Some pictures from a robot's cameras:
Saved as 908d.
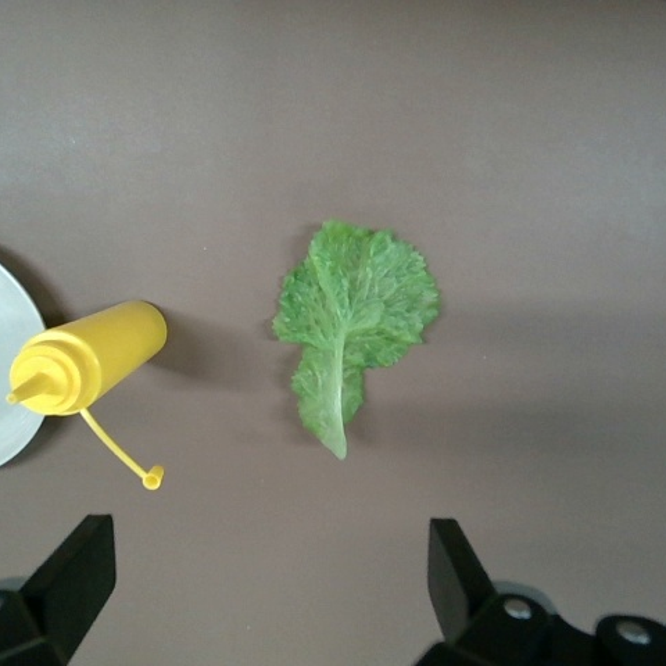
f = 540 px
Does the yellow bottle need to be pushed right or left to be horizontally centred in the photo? right
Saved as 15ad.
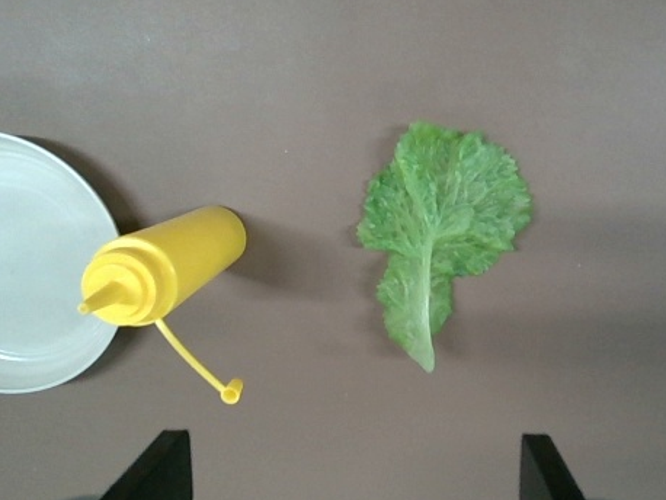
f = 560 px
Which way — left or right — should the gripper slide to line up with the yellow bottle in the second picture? left
